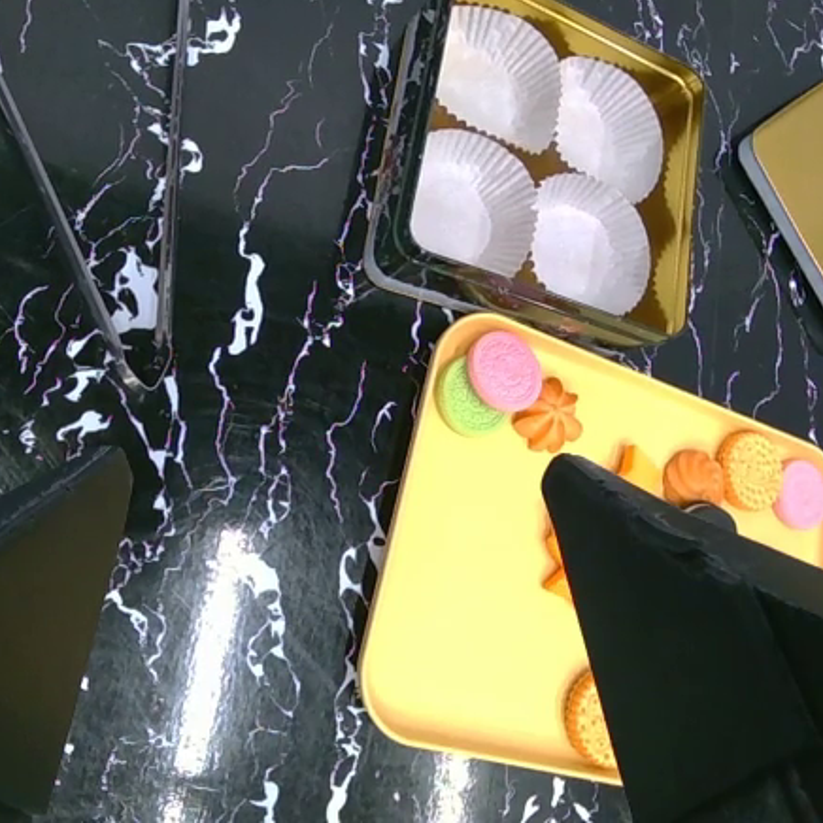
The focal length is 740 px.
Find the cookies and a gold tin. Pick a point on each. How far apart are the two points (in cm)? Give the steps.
Cookies: pixel (506, 370), depth ≈ 38.8 cm
Gold tin: pixel (397, 201), depth ≈ 35.4 cm
Difference in the image plane ≈ 10.1 cm
Depth difference = 38.8 - 35.4 = 3.4 cm
Total distance = √(difference in the image plane² + depth difference²) = √(10.1² + 3.4²) = 10.7 cm
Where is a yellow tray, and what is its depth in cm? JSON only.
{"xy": [469, 616], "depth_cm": 37.7}
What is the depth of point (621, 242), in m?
0.427
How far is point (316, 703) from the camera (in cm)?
34.5
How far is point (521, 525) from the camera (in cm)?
39.6
